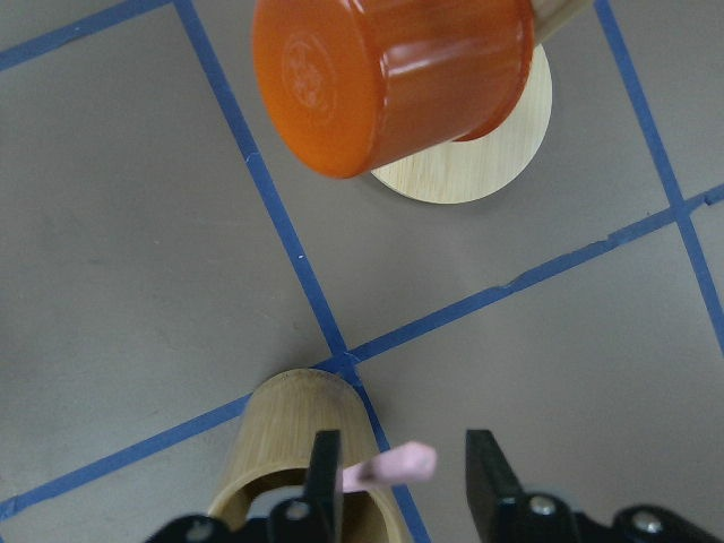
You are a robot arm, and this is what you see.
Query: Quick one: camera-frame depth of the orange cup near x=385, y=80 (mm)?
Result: 147
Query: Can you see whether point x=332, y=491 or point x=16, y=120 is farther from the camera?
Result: point x=16, y=120
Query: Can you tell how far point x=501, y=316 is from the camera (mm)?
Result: 335
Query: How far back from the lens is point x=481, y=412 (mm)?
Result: 339
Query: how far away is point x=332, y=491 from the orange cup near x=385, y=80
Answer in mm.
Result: 109
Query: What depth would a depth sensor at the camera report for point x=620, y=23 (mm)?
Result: 327
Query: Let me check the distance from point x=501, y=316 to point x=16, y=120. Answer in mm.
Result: 312
